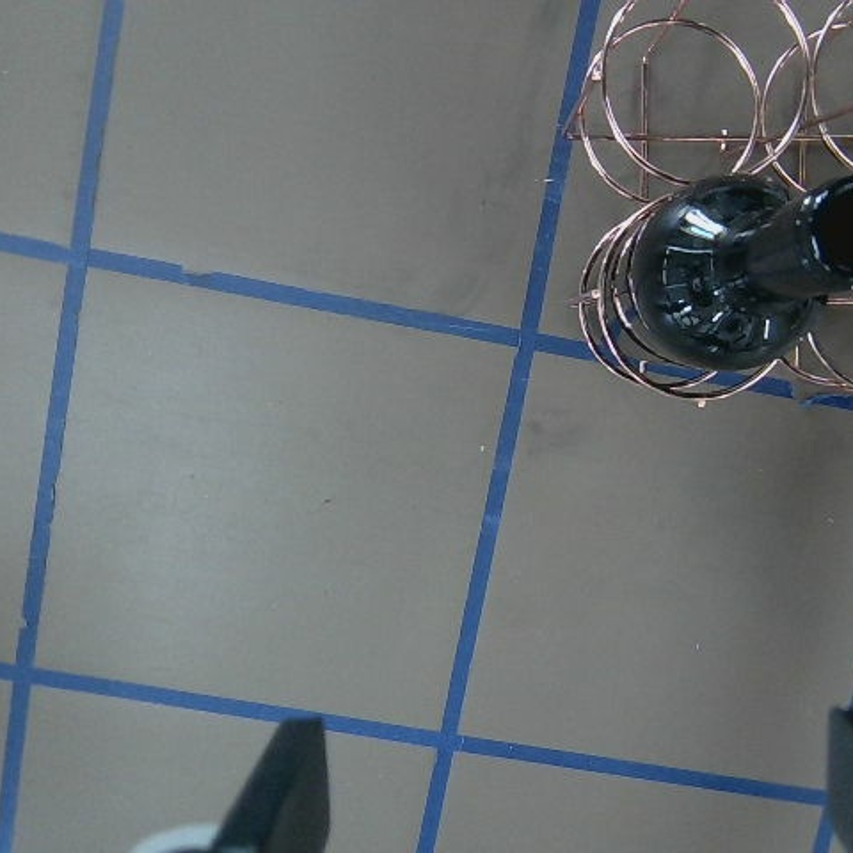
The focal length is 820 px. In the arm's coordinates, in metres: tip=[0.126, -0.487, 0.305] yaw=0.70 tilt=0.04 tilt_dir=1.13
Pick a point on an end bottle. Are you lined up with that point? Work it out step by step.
End bottle: at (738, 265)
Spot straight below the gripper: (512, 489)
Offset right in the image ~ 0.066 m
Offset up in the image ~ 0.101 m
Image right, in the arm's axes = (cos(yaw), sin(yaw)) = (cos(0.70), sin(0.70)) = (0.765, 0.644)
Image up, in the arm's axes = (-sin(yaw), cos(yaw)) = (-0.644, 0.765)
Move = offset right * image right + offset up * image up = 0.066 * (0.765, 0.644) + 0.101 * (-0.644, 0.765) = (-0.015, 0.120) m
New position = tip + move = (0.126, -0.487) + (-0.015, 0.120) = (0.111, -0.367) m
Length of the move = sqrt((-0.015)**2 + 0.120**2) = 0.121 m
Lined up (within 0.02 m)? 0.121 >= 0.02, so no
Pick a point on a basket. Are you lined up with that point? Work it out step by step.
Basket: at (704, 91)
Spot straight below the gripper: (512, 489)
Offset right in the image ~ 0.107 m
Offset up in the image ~ 0.216 m
Image right, in the arm's axes = (cos(yaw), sin(yaw)) = (cos(0.70), sin(0.70)) = (0.765, 0.644)
Image up, in the arm's axes = (-sin(yaw), cos(yaw)) = (-0.644, 0.765)
Move = offset right * image right + offset up * image up = 0.107 * (0.765, 0.644) + 0.216 * (-0.644, 0.765) = (-0.057, 0.234) m
New position = tip + move = (0.126, -0.487) + (-0.057, 0.234) = (0.069, -0.253) m
Length of the move = sqrt((-0.057)**2 + 0.234**2) = 0.241 m
Lined up (within 0.02 m)? 0.241 >= 0.02, so no
